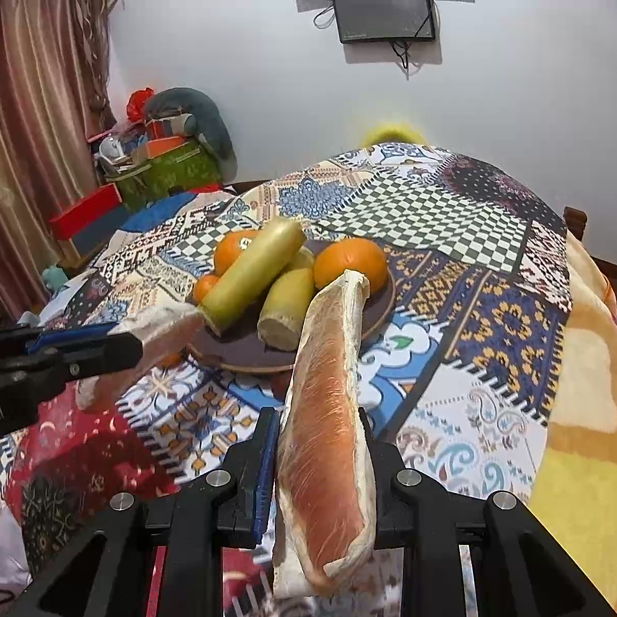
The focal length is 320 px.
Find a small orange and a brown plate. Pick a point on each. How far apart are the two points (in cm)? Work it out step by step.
Small orange: at (362, 256), depth ~ 24.6 cm
Brown plate: at (236, 351), depth ~ 25.0 cm
Difference in the image plane ~ 12.6 cm
Depth difference = 25.0 - 24.6 = 0.4 cm
Distance = sqrt(difference in the image plane**2 + depth difference**2) = sqrt(12.6**2 + 0.4**2) = 12.6 cm
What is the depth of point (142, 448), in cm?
18.8
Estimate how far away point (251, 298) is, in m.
0.252
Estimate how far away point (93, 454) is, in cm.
18.1
